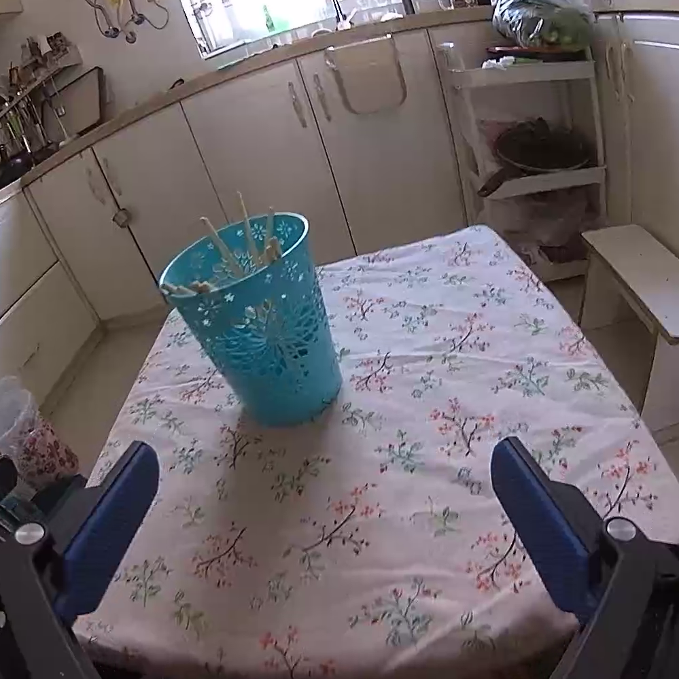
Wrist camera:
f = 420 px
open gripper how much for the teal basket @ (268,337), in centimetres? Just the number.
11.0

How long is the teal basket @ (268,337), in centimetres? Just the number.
19.1

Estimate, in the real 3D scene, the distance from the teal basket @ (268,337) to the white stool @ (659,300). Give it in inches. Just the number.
26.1

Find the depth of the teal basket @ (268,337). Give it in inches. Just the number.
12.2

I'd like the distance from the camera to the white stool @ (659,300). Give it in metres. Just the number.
0.549

